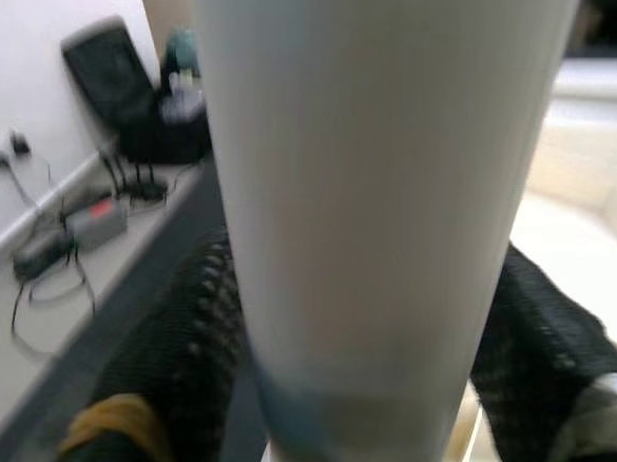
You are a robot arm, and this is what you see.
The distance between the lens and point (397, 337) is 56 mm.
Along the camera's viewing axis, point (499, 406) is 66 mm out.
The depth of point (541, 401) is 59 mm.
Seen from the camera, point (391, 400) lies at a depth of 61 mm.
Point (533, 439) sits 60 mm from the camera.
The scene depth at point (401, 406) is 62 mm.
